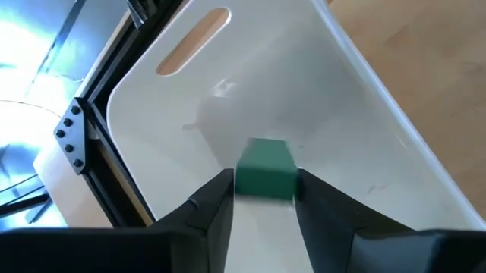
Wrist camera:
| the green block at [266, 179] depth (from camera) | 3.9 inches |
